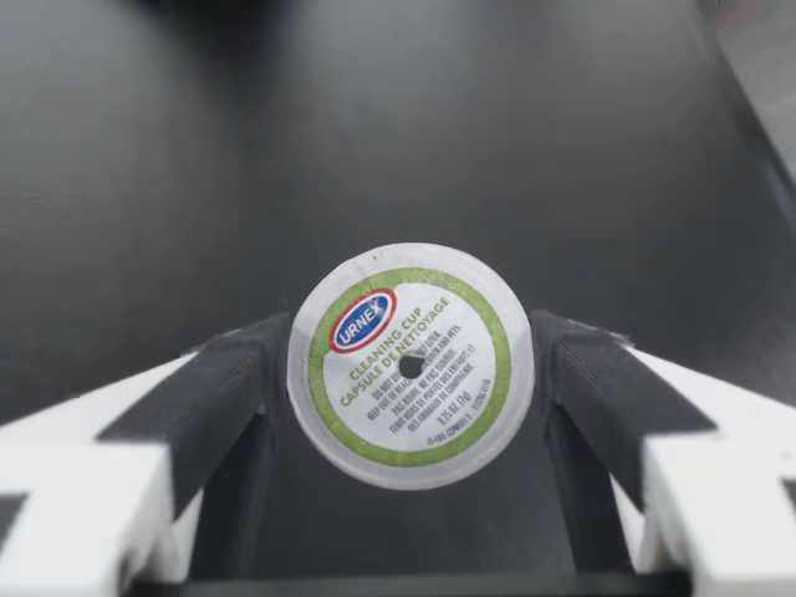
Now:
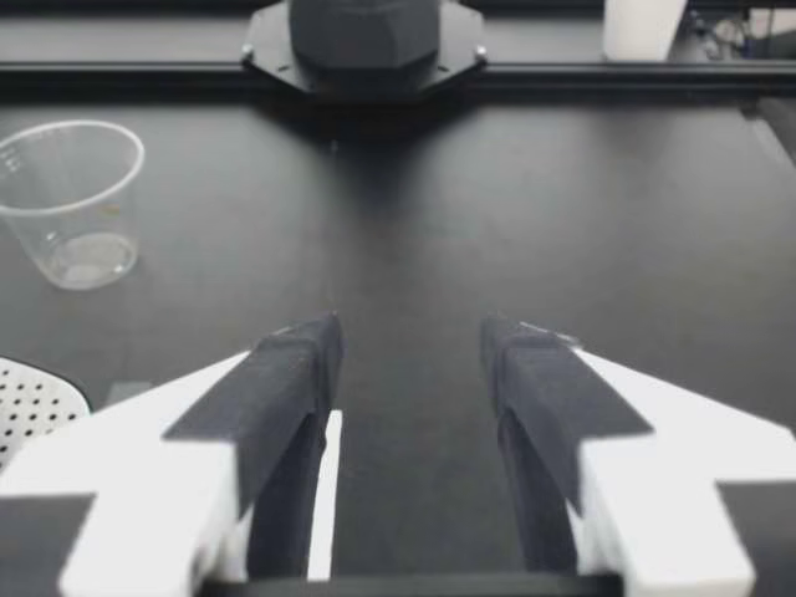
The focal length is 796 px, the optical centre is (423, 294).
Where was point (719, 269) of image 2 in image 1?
[619, 145]
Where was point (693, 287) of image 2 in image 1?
[592, 170]
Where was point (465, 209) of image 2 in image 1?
[334, 84]
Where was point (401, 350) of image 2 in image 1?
[267, 269]
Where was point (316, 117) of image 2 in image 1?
out of view
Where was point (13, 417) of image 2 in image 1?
out of view
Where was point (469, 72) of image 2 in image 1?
out of view
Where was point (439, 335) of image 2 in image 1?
[310, 247]
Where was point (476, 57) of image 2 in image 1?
out of view
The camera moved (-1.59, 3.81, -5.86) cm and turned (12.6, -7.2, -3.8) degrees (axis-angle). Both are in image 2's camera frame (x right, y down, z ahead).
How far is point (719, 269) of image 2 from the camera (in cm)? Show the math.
Same point in image 1: (619, 145)
Lens distortion: small
Corrected for the turn = (619, 145) rotated by (-12.6, 7.2, 3.8) degrees = (729, 336)
Disparity in y = 336 − 269 = 67 px
Pixels from centre = 336 − 294 = 42 px
Depth = (focal length × move down − pixels from centre × move ahead) / disparity = (796 × 3.81 − 42 × (-5.86)) / 67 = (3032.76 − (-246.12)) / 67 = 3278.88 / 67 = 48.9 cm
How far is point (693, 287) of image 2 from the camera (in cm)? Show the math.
Same point in image 1: (592, 170)
Lens distortion: small
Corrected for the turn = (592, 170) rotated by (-12.6, 7.2, 3.8) degrees = (701, 360)
Disparity in y = 360 − 287 = 73 px
Pixels from centre = 360 − 294 = 66 px
Depth = (focal length × move down − pixels from centre × move ahead) / disparity = (796 × 3.81 − 66 × (-5.86)) / 73 = (3032.76 − (-386.76)) / 73 = 3419.52 / 73 = 46.8 cm
